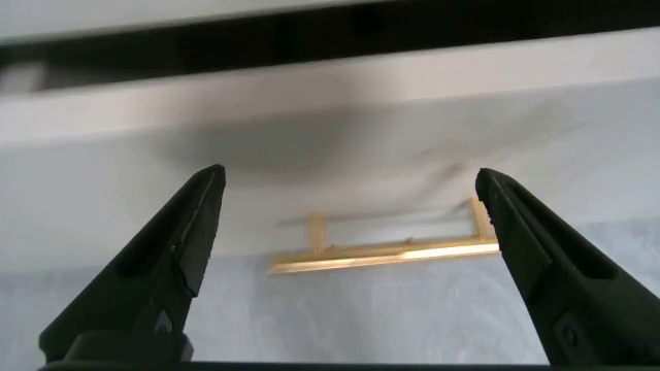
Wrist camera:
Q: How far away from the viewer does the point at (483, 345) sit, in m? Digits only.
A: 0.541
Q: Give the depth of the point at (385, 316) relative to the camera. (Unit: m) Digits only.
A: 0.570
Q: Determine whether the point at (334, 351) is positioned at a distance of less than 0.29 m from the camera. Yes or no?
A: No
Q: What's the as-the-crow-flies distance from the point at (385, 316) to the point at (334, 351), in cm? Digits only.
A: 10.4
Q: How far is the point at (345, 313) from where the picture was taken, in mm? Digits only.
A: 578
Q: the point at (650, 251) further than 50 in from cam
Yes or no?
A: No
